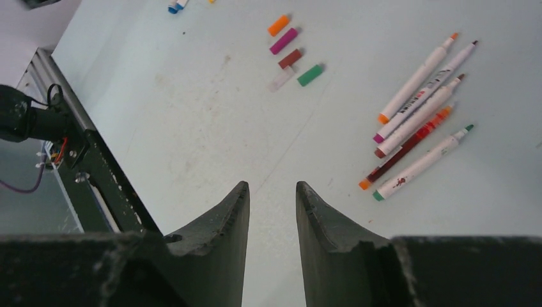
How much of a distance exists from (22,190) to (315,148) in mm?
715

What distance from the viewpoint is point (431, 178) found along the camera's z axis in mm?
267

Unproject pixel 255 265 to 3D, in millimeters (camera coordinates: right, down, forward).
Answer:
(-22, 138, 340)

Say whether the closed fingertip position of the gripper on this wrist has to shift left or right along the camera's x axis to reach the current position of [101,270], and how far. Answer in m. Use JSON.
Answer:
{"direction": "left", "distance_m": 0.020}

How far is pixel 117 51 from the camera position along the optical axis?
551 mm

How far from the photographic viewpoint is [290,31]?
0.356 meters

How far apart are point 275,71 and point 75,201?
465 millimetres

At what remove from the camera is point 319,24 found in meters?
0.350

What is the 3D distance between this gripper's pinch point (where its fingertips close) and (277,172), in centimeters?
19.6

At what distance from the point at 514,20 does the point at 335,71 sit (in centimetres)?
17.0

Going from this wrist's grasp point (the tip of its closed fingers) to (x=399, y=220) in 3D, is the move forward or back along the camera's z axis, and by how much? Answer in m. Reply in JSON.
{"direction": "forward", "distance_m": 0.125}

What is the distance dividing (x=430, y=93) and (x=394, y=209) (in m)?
0.121

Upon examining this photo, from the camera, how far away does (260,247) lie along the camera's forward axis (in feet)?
1.117

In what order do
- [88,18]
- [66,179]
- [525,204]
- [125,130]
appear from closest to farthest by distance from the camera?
1. [525,204]
2. [125,130]
3. [66,179]
4. [88,18]

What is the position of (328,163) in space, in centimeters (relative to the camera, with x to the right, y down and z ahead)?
(6.3, 1.1, 31.7)

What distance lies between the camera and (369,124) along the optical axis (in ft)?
0.991

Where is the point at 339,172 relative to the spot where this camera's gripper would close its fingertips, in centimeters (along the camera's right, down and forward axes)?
(7.5, 0.3, 16.0)

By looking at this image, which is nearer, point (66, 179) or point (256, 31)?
point (256, 31)

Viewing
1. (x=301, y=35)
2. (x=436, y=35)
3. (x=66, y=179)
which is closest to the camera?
(x=436, y=35)

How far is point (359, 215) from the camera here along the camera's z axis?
0.959 ft

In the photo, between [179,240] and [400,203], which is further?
[400,203]

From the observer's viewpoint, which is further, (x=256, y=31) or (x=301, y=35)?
(x=256, y=31)

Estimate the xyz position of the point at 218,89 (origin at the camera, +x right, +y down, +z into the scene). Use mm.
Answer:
(-82, -96, 411)

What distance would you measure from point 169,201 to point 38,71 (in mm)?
593

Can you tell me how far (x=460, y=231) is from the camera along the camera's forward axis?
0.820ft

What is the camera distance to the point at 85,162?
538 mm
